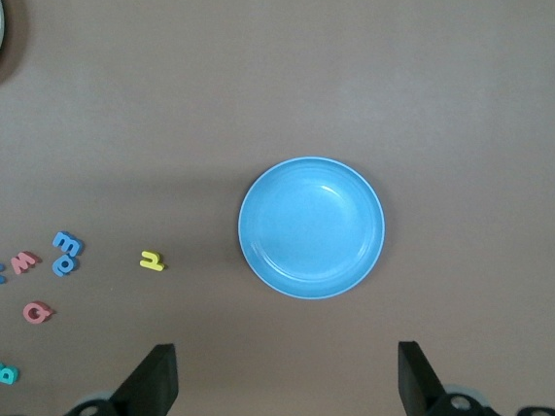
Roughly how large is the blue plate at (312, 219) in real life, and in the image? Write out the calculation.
Real size: about 19.7 cm
Opposite edges: (260, 176), (362, 278)
Size in the image = sqrt((362 - 260)^2 + (278 - 176)^2) = 144 px
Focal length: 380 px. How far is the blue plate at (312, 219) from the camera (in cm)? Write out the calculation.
Distance = focal length * real size / size in the image = 380 * 19.7 / 144 = 52.0 cm
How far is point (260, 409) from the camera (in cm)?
58.7
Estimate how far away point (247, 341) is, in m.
0.567
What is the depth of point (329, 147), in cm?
51.5
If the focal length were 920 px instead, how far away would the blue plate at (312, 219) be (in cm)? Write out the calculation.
Distance = focal length * real size / size in the image = 920 * 19.7 / 144 = 125.9 cm
